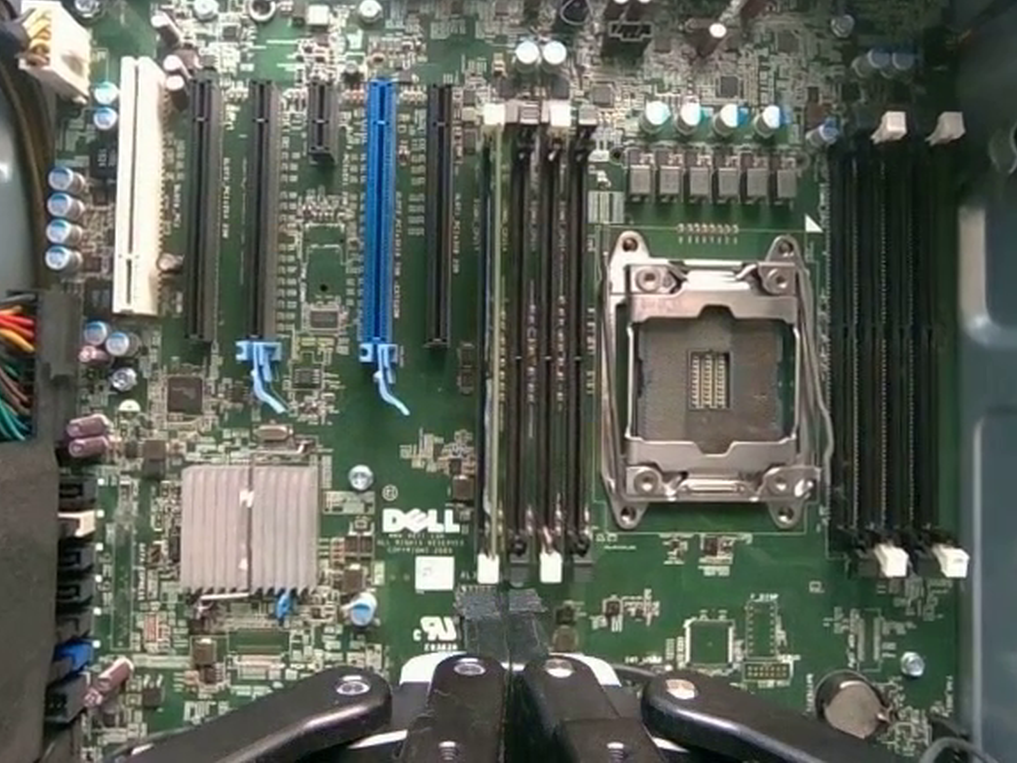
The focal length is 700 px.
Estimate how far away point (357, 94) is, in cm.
25.1
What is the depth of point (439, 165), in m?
0.244
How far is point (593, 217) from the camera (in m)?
0.251
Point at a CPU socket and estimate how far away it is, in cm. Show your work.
Location: (709, 353)
Edges: (710, 261), (710, 503)
Size in the image = 503 - 261 = 242 px
Real size ≈ 8.5 cm
Depth = focal length · real size / size in the image = 700 · 8.5 / 242 = 24.6 cm
